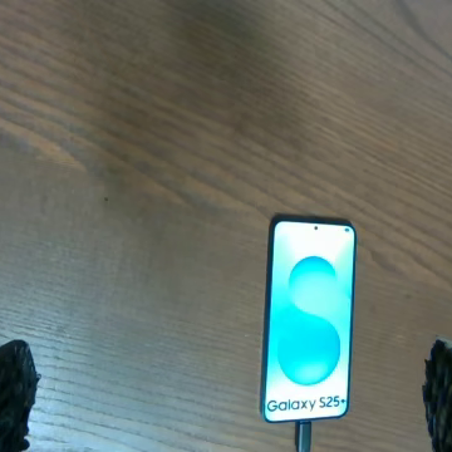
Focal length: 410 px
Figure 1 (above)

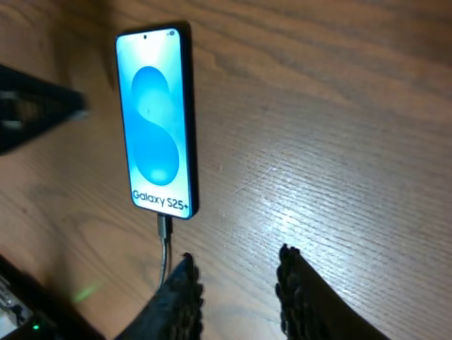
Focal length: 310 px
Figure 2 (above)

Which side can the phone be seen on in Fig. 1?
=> right
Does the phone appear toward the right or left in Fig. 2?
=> left
